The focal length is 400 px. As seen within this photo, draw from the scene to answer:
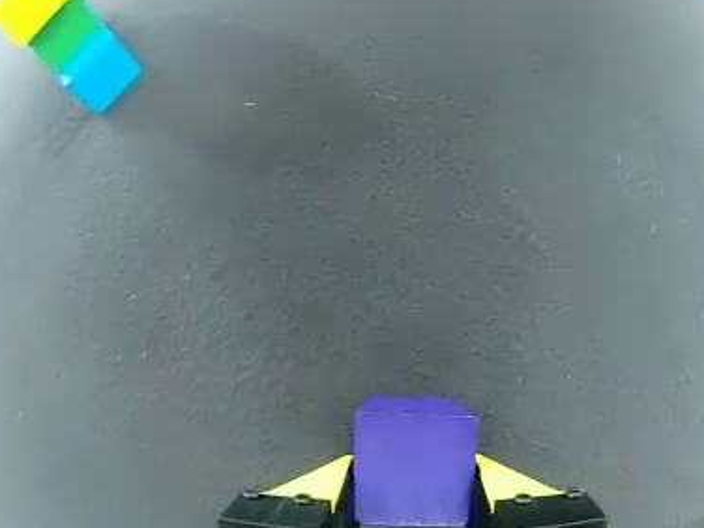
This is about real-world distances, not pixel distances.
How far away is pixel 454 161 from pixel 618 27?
0.405ft

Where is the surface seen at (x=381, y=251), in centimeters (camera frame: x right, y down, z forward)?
(0.9, -0.4, 12.8)

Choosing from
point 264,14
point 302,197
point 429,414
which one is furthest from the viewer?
point 264,14

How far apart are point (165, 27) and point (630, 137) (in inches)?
9.01

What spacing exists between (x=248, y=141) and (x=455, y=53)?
88 millimetres

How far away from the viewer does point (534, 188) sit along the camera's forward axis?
12.5cm

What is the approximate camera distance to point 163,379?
0.429 ft

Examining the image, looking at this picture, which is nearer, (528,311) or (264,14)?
(528,311)

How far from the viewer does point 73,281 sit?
145 millimetres

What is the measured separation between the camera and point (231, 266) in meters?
0.134

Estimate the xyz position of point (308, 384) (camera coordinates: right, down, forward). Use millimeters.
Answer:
(-15, 39, 123)

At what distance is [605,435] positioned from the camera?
4.16 inches

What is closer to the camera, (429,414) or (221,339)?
(429,414)

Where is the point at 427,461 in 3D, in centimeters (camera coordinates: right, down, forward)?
(1.7, 4.7, 8.4)

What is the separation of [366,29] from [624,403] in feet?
0.586

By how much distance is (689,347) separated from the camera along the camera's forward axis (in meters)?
0.105

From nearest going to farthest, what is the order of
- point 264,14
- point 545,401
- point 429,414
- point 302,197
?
point 429,414 → point 545,401 → point 302,197 → point 264,14

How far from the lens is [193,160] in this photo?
145mm

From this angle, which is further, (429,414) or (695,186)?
(695,186)

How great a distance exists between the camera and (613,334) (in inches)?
4.41

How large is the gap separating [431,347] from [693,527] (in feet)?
0.471

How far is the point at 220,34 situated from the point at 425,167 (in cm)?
12.2

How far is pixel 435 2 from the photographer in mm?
147
